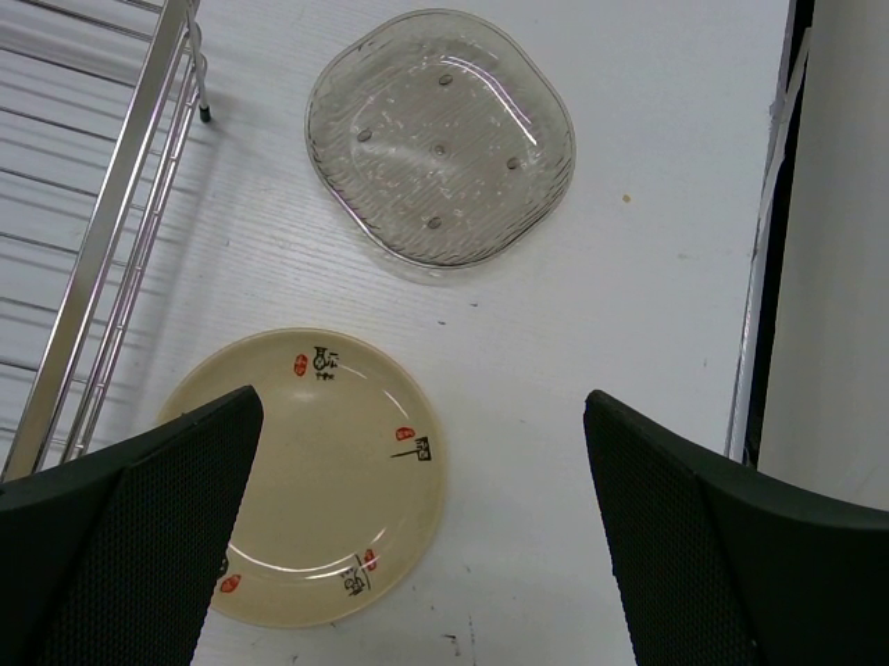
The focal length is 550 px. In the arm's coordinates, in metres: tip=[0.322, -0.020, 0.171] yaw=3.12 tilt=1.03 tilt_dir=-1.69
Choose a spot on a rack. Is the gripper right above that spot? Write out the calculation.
Rack: pixel (75, 83)
Going straight down, the gripper lands at: (388, 408)
Gap right in the picture ≈ -0.178 m
Gap up in the picture ≈ 0.176 m
Picture right, in the arm's axes = (cos(yaw), sin(yaw)) = (cos(3.12), sin(3.12)) = (-1.000, 0.022)
Picture up, in the arm's axes = (-sin(yaw), cos(yaw)) = (-0.022, -1.000)
Move = gap right · picture right + gap up · picture up = -0.178 · (-1.000, 0.022) + 0.176 · (-0.022, -1.000) = (0.174, -0.180) m
Goal = tip + move = (0.322, -0.020) + (0.174, -0.180) = (0.496, -0.200) m
Distance to move = √(0.174² + (-0.180)²) = 0.250 m
Lined up (within 0.02 m)? 0.250 ≥ 0.02, so no
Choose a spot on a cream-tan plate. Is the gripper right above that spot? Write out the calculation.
Cream-tan plate: pixel (341, 507)
Going straight down, the gripper lands at: (388, 408)
Gap right in the picture ≈ -0.024 m
Gap up in the picture ≈ -0.054 m
Picture right, in the arm's axes = (cos(yaw), sin(yaw)) = (cos(3.12), sin(3.12)) = (-1.000, 0.022)
Picture up, in the arm's axes = (-sin(yaw), cos(yaw)) = (-0.022, -1.000)
Move = gap right · picture right + gap up · picture up = -0.024 · (-1.000, 0.022) + (-0.054) · (-0.022, -1.000) = (0.025, 0.053) m
Goal = tip + move = (0.322, -0.020) + (0.025, 0.053) = (0.347, 0.033) m
Distance to move = √(0.025² + 0.053²) = 0.059 m
Lined up (within 0.02 m)? 0.059 ≥ 0.02, so no
